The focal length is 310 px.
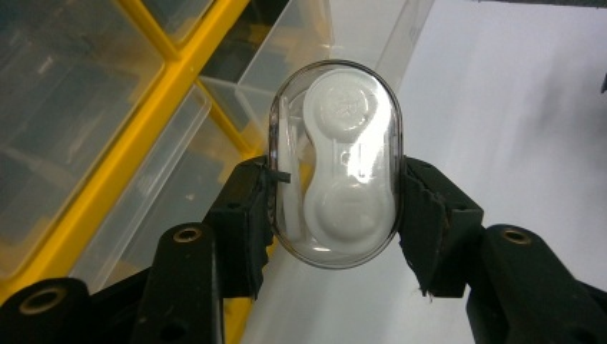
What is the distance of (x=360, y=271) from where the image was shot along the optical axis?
29.7 cm

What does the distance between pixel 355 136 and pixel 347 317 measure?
0.247 metres

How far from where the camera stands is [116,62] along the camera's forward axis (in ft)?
0.456

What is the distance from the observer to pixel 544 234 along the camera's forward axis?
278 mm

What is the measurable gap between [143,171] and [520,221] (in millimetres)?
314

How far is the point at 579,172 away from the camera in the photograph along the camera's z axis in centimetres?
29.4

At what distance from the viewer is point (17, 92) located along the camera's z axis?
115mm

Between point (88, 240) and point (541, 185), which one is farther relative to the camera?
point (541, 185)

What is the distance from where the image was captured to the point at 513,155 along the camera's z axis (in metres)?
0.314

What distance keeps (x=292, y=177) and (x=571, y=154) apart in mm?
344

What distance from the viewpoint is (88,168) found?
136mm

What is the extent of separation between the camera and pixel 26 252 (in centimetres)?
12.3

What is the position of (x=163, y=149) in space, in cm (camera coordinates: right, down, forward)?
(-7.1, -1.1, 15.8)

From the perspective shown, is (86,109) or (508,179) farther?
(508,179)

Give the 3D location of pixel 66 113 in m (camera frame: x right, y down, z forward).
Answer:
(-0.098, -0.024, 0.128)

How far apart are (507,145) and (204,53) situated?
307 mm

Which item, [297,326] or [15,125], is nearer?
[15,125]

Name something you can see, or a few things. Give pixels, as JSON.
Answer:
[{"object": "clear oval capsule", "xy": [334, 162]}]
